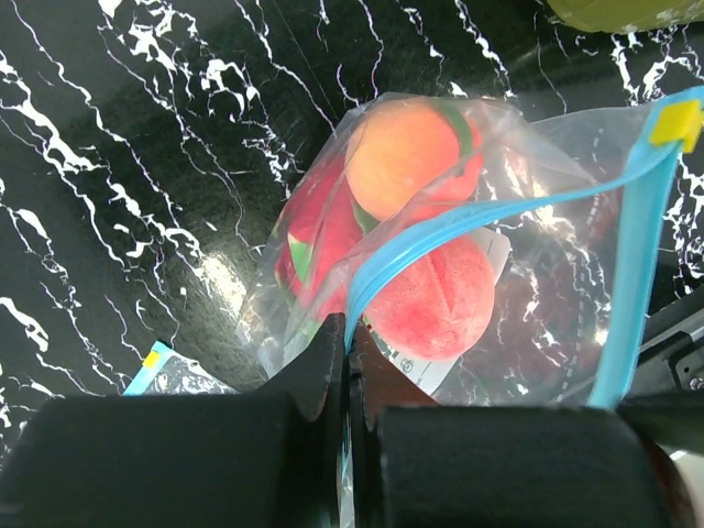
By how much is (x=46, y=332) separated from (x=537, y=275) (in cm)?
42.2

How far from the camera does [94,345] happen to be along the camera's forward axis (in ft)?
1.158

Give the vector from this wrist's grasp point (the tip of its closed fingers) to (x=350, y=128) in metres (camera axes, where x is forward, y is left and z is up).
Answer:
(0.183, 0.001, 0.128)

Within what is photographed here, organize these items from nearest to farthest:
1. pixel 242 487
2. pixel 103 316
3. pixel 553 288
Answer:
1. pixel 242 487
2. pixel 103 316
3. pixel 553 288

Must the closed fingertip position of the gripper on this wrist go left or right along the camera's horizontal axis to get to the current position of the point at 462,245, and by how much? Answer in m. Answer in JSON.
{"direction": "right", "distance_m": 0.056}

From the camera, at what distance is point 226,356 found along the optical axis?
37.0 centimetres

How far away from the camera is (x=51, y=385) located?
0.356m

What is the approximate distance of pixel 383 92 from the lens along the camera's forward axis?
339 mm

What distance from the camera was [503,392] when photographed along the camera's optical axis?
0.405m

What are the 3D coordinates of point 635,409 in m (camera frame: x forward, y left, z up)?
(0.104, -0.069, -0.035)

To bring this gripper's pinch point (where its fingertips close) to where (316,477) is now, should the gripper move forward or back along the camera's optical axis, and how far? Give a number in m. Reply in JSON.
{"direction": "back", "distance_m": 0.091}

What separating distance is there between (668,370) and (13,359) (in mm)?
606

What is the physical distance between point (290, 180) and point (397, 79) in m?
0.116

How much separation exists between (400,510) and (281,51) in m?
0.348

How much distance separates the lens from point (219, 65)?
31.9 cm

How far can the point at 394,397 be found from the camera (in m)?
0.081

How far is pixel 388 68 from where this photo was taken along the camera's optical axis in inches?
13.19

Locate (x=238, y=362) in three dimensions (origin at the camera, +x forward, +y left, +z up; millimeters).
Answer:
(373, 100, -82)

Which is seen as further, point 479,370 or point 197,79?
point 479,370

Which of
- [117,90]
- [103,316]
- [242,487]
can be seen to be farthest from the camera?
[103,316]

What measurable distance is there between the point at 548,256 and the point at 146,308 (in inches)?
13.85

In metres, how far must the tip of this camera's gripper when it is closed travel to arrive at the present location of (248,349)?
0.245

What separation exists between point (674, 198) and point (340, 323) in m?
0.405

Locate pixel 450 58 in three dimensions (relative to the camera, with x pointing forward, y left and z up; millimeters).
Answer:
(339, -77, 167)

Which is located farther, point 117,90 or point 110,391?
point 110,391

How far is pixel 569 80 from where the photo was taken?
0.356 m

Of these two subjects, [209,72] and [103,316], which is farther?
[103,316]
